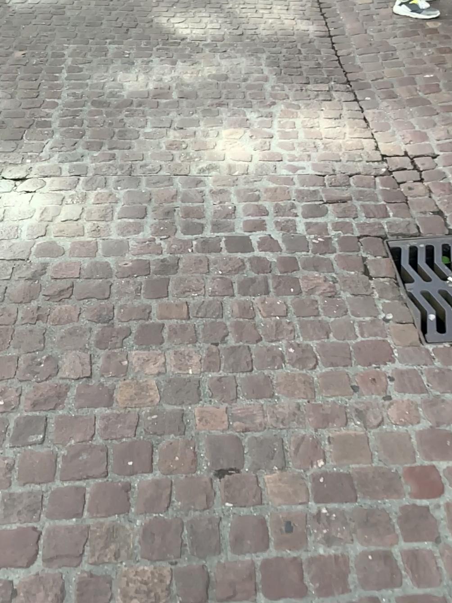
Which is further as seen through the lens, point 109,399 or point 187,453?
point 109,399

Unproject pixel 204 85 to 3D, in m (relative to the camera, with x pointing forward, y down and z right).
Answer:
(3.45, -1.06, -0.11)

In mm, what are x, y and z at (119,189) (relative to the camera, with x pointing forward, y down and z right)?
(2673, -419, -399)

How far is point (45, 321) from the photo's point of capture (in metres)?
2.11

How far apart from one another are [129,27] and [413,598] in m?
3.53

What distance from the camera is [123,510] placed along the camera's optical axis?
64.4 inches

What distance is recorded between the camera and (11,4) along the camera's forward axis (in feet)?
14.5

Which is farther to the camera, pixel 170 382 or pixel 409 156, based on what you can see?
pixel 409 156

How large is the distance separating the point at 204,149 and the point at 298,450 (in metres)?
1.55

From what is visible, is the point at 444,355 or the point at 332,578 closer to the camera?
the point at 332,578

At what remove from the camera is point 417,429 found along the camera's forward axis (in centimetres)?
182

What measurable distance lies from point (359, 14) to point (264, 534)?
363cm

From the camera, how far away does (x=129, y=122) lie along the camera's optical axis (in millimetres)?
3109

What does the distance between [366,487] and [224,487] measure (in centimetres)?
33

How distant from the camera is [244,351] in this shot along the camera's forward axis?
2.04 metres

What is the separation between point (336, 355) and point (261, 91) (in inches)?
71.1

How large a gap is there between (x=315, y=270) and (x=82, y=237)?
0.80m

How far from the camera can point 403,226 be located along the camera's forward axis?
2540 mm

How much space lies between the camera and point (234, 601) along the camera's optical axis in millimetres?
1475

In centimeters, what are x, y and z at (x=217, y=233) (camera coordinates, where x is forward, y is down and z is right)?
(247, -23, -3)

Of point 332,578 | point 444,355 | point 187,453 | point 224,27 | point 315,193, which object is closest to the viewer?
point 332,578

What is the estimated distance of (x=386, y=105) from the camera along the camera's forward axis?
3.28 metres

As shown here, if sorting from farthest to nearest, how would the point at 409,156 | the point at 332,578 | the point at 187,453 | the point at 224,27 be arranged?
the point at 224,27, the point at 409,156, the point at 187,453, the point at 332,578
